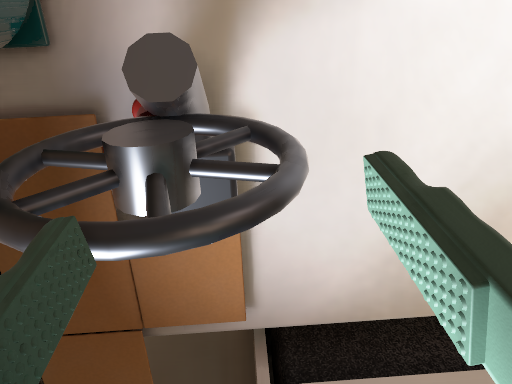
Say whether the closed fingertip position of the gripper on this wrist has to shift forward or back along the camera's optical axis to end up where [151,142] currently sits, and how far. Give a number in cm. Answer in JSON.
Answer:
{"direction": "forward", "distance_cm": 8.8}

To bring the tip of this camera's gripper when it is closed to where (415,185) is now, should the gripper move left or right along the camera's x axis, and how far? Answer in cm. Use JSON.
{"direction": "right", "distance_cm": 5.5}

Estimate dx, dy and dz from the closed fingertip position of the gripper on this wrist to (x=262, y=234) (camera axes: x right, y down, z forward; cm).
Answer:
(2.0, 4.7, 37.8)

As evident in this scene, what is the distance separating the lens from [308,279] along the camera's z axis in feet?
1.835

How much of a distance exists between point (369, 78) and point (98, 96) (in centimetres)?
29.3

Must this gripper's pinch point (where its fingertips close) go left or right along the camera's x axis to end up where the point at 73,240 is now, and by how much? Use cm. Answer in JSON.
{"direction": "left", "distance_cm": 5.0}

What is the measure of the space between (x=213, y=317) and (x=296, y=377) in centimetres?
18.5

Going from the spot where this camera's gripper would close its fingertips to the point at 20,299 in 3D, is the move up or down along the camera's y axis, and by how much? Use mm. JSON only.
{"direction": "down", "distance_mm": 20}

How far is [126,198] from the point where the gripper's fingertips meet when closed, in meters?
0.120

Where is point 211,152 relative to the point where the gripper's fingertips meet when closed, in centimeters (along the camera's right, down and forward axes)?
(-2.0, -3.5, 14.2)

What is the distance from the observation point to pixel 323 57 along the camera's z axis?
433 millimetres

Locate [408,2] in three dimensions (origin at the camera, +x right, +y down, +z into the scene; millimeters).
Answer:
(154, -192, 414)

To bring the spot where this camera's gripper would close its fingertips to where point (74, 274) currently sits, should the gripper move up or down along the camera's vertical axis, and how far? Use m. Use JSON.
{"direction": "down", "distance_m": 0.020}

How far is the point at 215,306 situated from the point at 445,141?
355 millimetres

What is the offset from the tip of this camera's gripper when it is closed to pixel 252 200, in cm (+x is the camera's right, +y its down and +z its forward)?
(1.0, -0.3, 5.0)

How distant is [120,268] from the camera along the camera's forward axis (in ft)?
1.683

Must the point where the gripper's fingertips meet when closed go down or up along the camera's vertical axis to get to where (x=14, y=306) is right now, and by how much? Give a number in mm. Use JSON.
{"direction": "down", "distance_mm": 22}

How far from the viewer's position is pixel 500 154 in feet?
1.620

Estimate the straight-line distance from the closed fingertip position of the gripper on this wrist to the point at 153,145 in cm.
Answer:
10.1

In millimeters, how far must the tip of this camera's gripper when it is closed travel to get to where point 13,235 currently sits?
104
